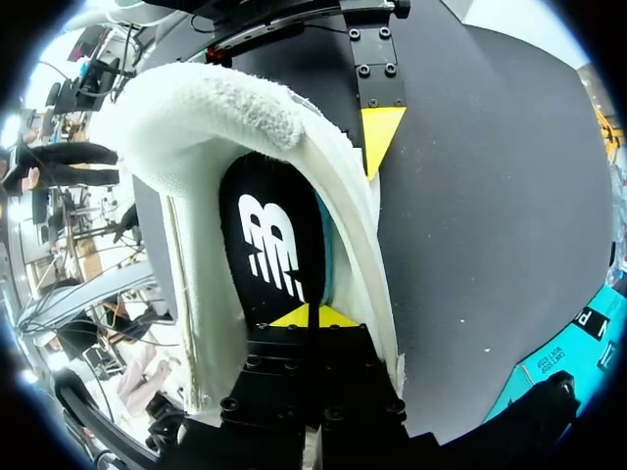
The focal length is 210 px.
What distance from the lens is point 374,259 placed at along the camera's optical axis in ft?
0.201

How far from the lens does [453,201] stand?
0.115 metres

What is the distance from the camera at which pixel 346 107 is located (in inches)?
4.73

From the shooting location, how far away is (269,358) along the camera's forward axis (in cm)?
7.1

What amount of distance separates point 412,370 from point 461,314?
69mm

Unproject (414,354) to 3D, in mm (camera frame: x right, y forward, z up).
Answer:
(85, 138, -105)

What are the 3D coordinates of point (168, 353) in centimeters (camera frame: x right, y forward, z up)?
(-157.7, 152.6, -132.9)

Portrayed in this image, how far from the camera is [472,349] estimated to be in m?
0.125

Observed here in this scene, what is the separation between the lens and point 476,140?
10.2 cm

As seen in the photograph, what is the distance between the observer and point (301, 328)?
0.087 metres

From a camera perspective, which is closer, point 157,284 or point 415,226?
point 415,226

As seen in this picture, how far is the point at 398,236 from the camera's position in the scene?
0.128 m

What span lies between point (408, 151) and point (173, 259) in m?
0.141

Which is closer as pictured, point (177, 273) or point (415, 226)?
point (177, 273)

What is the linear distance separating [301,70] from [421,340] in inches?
9.07

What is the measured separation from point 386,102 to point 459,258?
113 mm

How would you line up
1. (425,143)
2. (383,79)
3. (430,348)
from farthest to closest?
(430,348) → (425,143) → (383,79)
